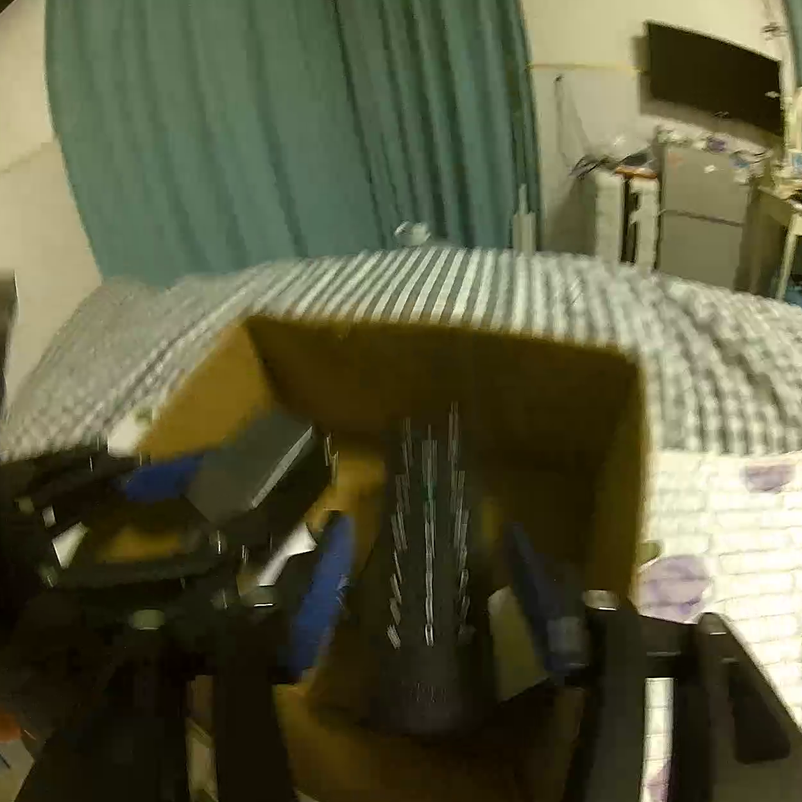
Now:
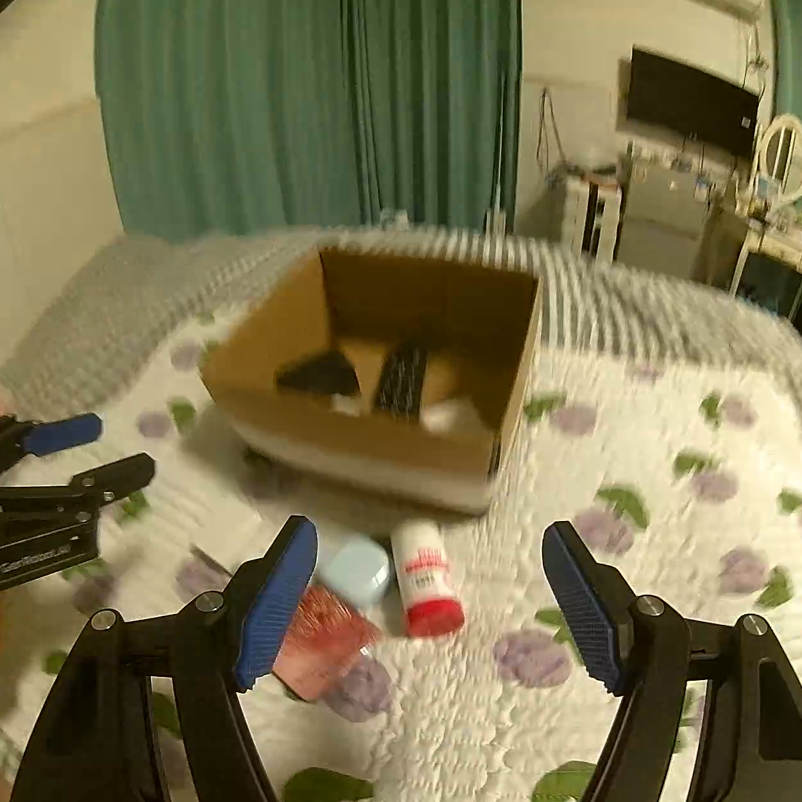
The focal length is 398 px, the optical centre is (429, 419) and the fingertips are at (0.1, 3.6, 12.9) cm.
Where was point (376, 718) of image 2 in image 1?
out of view
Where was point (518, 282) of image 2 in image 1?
[600, 364]
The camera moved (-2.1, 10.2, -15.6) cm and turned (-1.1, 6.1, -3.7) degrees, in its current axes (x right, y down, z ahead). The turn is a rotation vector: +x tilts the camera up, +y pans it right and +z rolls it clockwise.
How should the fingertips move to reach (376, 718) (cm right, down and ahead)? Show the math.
Same point in image 1: out of view, so can't triangulate
Depth ≈ 17.8 cm
Right of the camera ≈ -3.0 cm
Down from the camera ≈ 17.1 cm
From the fingertips = (right, down, depth) - fingertips = (-3.0, 17.1, 17.8) - (0.1, 3.6, 12.9) = (-3.1, 13.5, 4.9) cm
Between the fingers? no
